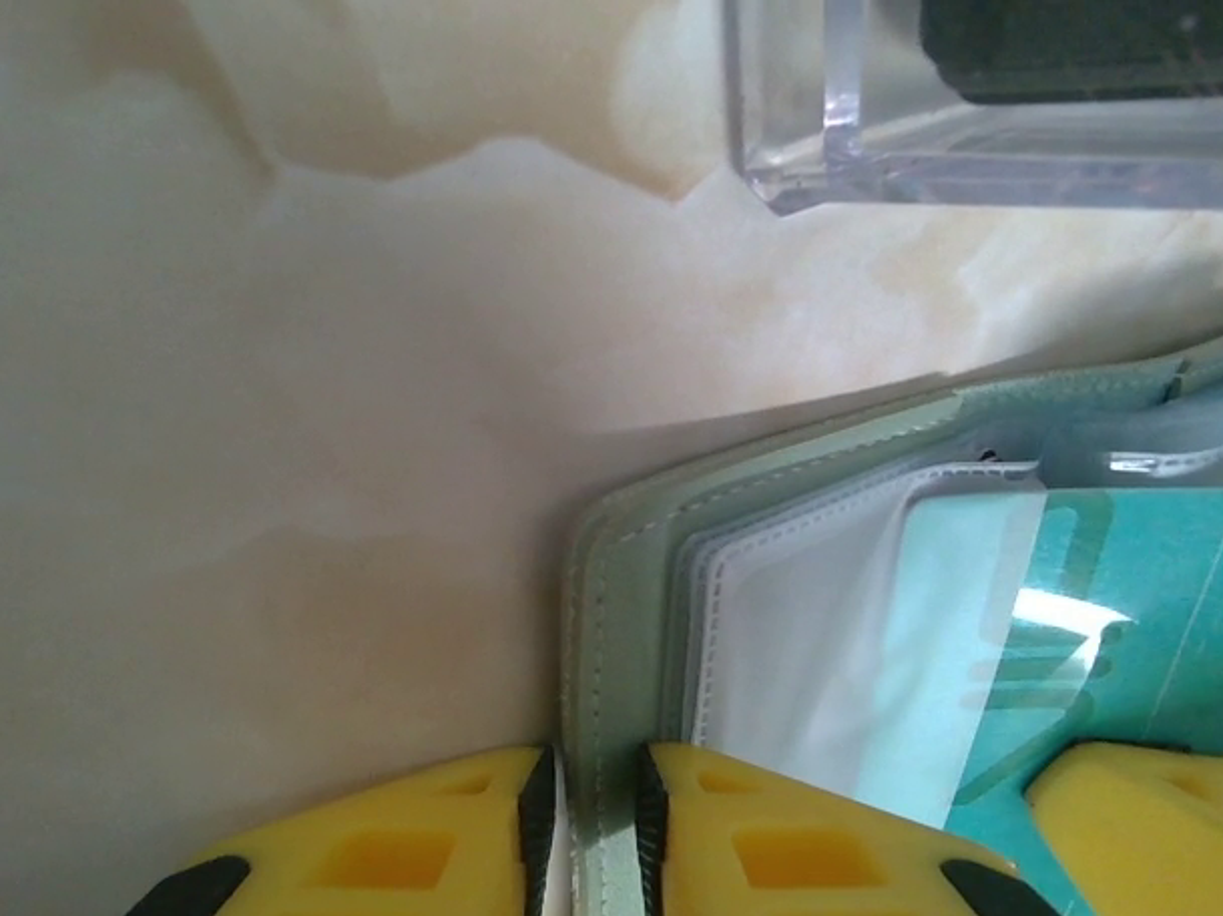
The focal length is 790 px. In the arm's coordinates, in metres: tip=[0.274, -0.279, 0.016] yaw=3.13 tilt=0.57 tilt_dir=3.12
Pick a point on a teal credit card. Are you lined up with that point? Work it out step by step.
Teal credit card: at (1127, 637)
Going straight down, the gripper lands at: (596, 777)
Error right in the picture ≈ 0.076 m
Error up in the picture ≈ 0.004 m
Picture right, in the arm's axes = (cos(yaw), sin(yaw)) = (cos(3.13), sin(3.13)) = (-1.000, 0.012)
Picture up, in the arm's axes = (-sin(yaw), cos(yaw)) = (-0.012, -1.000)
Move = error right × picture right + error up × picture up = 0.076 × (-1.000, 0.012) + 0.004 × (-0.012, -1.000) = (-0.076, -0.003) m
Goal = tip + move = (0.274, -0.279) + (-0.076, -0.003) = (0.198, -0.282) m
Distance to move = √((-0.076)² + (-0.003)²) = 0.076 m
Lined up (within 0.02 m)? 0.076 ≥ 0.02, so no
